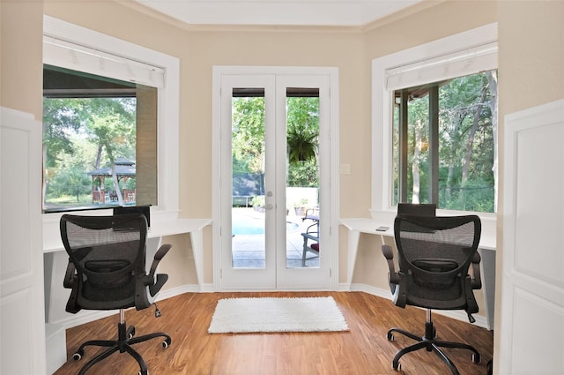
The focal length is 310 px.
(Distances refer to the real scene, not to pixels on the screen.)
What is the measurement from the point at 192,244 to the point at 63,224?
55.5 inches

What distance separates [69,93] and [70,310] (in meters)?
1.74

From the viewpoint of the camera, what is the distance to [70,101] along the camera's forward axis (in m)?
2.54

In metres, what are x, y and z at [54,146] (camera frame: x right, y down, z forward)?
(-1.83, -0.33, 2.46)

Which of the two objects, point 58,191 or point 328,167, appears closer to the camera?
point 58,191

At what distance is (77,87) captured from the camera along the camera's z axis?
101 inches

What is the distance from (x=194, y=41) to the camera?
10.4 ft

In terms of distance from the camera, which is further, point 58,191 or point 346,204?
point 346,204

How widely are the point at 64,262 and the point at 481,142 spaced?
343 centimetres

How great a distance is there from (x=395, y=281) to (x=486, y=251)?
0.78 metres

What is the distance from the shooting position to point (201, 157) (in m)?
3.19

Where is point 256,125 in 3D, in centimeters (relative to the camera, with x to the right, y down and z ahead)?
(-26, -65, 321)

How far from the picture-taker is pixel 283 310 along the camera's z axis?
273 cm

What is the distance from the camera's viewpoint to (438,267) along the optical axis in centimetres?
183

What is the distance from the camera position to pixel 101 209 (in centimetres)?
272

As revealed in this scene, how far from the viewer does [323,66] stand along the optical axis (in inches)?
126

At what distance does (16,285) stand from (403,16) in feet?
11.2

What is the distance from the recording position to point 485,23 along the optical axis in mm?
2457

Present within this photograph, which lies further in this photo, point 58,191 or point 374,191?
point 374,191

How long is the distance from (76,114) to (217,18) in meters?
1.60

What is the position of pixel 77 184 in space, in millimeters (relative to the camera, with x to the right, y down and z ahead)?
(-1728, -22, 2594)
